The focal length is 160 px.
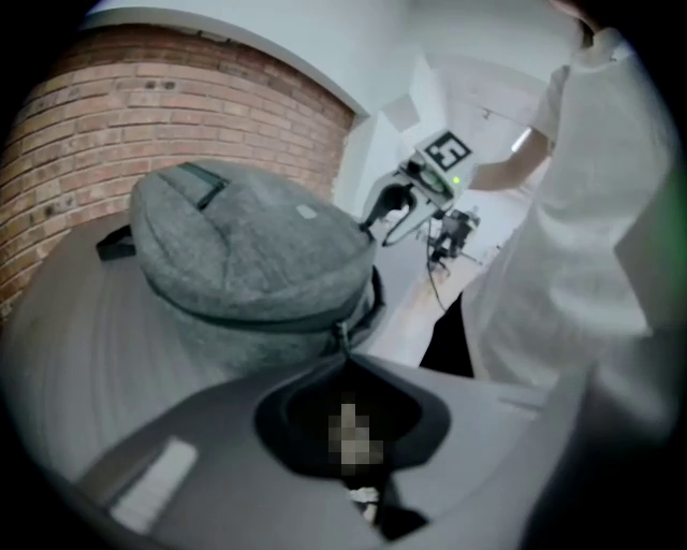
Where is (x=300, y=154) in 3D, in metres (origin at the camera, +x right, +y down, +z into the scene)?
(-0.245, -0.674, 0.754)

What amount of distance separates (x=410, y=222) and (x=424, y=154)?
3.90 inches

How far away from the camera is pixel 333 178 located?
1.058 metres

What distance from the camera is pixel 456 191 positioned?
17.2cm

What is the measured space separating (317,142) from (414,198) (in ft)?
3.024

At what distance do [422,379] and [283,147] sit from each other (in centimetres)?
98.3

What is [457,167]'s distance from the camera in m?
0.159

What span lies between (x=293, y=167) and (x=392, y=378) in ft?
3.294

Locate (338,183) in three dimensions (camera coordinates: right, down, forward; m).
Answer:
(-0.041, -0.681, 1.091)

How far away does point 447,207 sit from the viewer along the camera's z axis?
20.2 cm

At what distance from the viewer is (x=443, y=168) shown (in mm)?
167

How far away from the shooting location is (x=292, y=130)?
0.637 m

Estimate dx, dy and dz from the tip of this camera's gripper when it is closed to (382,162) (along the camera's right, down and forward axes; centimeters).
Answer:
(28.8, -92.6, 97.0)

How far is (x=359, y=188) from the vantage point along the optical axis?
1.031 m

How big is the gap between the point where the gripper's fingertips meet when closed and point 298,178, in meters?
0.997

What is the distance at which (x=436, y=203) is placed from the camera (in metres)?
0.203

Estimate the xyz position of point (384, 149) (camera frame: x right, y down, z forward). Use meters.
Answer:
(0.305, -0.947, 1.013)

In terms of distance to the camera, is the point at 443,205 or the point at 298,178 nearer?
the point at 443,205

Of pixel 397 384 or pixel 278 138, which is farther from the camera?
pixel 278 138

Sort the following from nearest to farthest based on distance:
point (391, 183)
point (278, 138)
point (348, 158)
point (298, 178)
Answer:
1. point (391, 183)
2. point (278, 138)
3. point (298, 178)
4. point (348, 158)

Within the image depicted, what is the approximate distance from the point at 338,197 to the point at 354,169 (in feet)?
0.760

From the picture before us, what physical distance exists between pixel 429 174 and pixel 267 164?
787mm

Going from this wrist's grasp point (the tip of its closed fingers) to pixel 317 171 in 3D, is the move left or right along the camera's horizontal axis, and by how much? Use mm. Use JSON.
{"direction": "left", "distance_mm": 179}

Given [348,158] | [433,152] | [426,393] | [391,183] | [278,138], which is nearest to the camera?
[426,393]

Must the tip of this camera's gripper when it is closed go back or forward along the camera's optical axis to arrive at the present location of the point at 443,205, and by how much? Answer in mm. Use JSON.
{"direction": "forward", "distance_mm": 90}

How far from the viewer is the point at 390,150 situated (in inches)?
42.14

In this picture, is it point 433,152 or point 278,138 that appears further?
point 278,138
